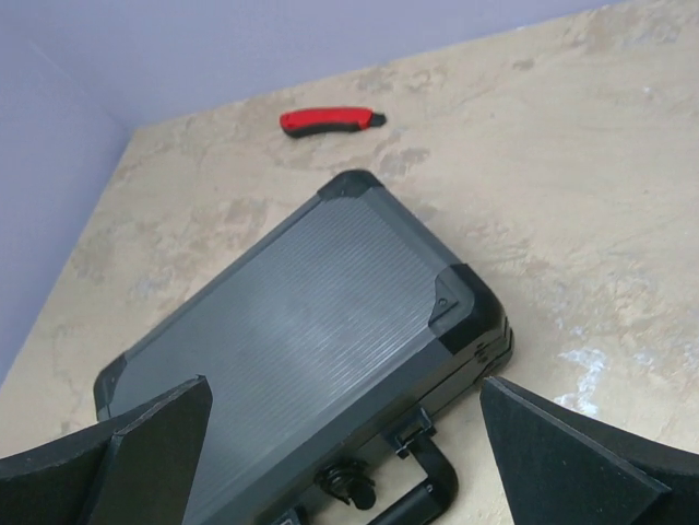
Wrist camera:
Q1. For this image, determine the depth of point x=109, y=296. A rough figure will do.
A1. ~67 centimeters

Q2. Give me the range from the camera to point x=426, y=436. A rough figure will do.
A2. ~34 centimeters

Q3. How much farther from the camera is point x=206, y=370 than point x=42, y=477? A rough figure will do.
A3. ~32 centimeters

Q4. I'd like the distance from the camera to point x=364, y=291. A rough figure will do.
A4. ~36 centimeters

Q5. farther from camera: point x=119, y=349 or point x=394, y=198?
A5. point x=119, y=349

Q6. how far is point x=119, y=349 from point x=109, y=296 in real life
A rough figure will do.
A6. ~10 centimeters

